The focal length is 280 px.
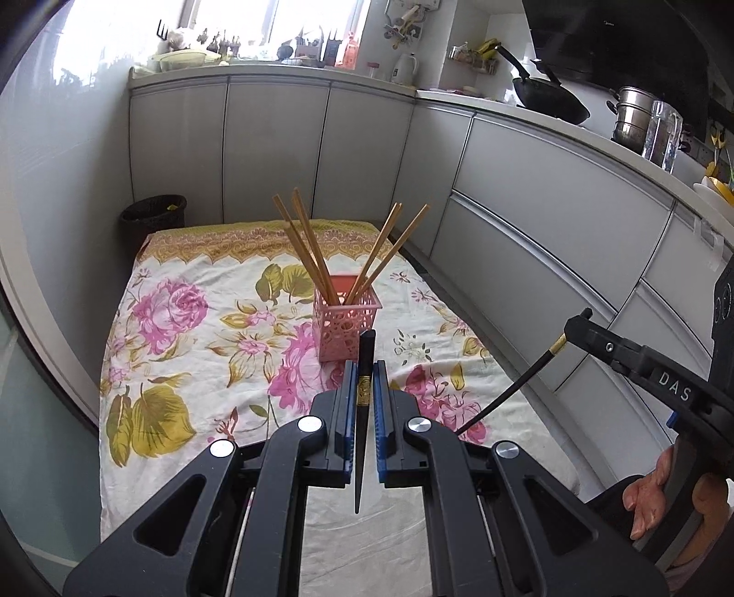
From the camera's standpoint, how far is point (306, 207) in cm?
120.6

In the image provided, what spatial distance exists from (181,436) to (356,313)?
0.267 m

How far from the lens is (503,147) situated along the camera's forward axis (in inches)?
28.97

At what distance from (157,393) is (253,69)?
3.486ft

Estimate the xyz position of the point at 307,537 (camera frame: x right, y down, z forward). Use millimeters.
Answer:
(-59, 232, 200)

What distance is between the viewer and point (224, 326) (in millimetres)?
398

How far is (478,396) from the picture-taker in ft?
1.248

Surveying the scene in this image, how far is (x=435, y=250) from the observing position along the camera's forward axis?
1143mm

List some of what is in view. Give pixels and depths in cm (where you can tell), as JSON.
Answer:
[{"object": "dark bin", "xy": [154, 216]}, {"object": "black chopstick", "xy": [364, 413]}, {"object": "flowered cloth", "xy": [193, 331], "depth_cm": 37.5}, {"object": "pink lattice basket", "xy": [345, 326], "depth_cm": 36.1}]

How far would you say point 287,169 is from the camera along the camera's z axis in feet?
3.458

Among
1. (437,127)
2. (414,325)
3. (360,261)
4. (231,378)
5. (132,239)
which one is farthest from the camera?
(437,127)

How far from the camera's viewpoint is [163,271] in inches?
17.77

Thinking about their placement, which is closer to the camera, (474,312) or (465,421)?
(465,421)

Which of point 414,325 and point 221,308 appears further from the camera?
point 414,325

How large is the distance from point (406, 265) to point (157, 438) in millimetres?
582

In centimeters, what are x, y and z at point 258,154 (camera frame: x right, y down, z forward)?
(-43.0, -57.7, 95.3)

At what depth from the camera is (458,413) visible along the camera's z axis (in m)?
0.355

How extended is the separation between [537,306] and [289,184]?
1049 millimetres
